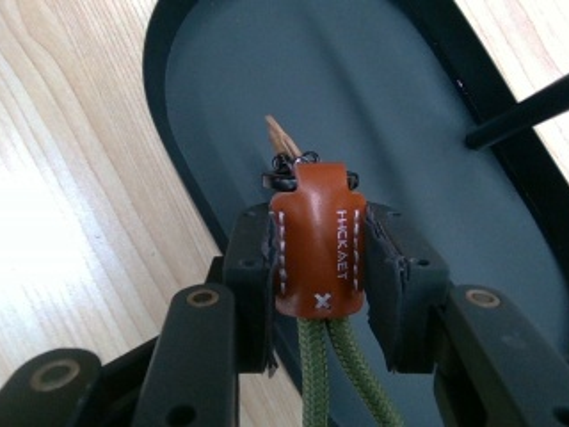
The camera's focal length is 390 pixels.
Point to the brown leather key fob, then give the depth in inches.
[319, 241], 3.3 inches
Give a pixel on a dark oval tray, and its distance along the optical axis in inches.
[443, 221], 8.1 inches
